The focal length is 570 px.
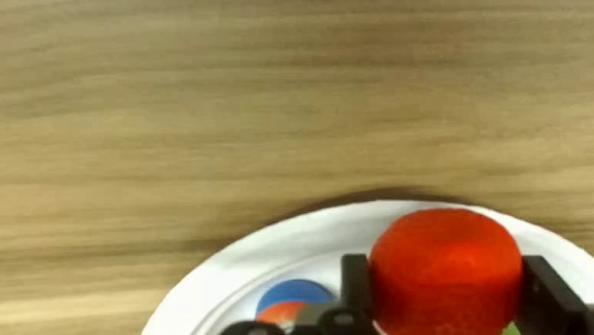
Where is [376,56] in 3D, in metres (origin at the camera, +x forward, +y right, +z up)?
(0.185, 0.026, 0.036)

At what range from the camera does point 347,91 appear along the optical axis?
19.0 centimetres

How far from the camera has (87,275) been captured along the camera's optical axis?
229 millimetres

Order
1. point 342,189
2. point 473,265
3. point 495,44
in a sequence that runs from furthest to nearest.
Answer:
point 342,189
point 495,44
point 473,265

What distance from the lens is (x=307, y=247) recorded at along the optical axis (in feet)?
0.666

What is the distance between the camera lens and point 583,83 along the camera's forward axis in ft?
0.600

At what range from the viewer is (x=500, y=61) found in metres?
0.182

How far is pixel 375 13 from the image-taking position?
0.179 m

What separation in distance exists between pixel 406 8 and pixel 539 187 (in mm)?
81

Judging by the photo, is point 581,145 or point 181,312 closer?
point 581,145

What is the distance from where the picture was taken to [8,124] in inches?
8.00

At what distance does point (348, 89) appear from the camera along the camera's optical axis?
0.190 metres

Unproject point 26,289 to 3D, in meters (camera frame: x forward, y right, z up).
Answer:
(0.234, -0.108, -0.050)

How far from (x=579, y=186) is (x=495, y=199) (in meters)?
0.030

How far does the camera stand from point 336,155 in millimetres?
200

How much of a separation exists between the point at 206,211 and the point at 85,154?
4.6 centimetres

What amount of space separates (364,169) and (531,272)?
73mm

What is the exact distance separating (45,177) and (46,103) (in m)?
0.029

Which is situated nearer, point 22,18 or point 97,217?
point 22,18

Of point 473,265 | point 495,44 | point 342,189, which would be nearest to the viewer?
point 473,265

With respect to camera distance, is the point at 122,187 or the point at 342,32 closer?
the point at 342,32

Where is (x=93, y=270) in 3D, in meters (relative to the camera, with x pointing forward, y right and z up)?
(0.228, -0.080, -0.041)
